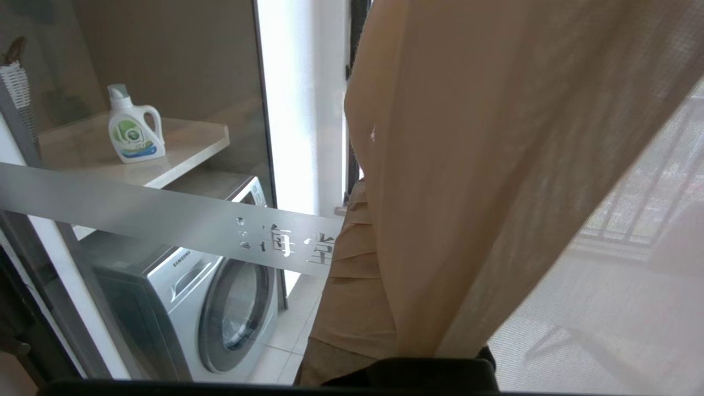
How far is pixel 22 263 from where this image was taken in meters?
0.516

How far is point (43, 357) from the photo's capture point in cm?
59.2

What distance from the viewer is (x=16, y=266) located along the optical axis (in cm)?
50.9

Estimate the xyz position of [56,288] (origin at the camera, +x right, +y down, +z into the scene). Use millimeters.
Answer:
(-487, 131, 571)

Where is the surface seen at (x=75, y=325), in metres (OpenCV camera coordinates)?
(-0.491, 0.204, 0.614)

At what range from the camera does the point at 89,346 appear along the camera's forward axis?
25.65 inches

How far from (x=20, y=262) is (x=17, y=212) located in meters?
0.073

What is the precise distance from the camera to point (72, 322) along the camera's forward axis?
1.979 feet

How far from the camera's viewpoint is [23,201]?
47.7 centimetres

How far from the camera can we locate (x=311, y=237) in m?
0.371

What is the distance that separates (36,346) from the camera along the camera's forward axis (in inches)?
22.75
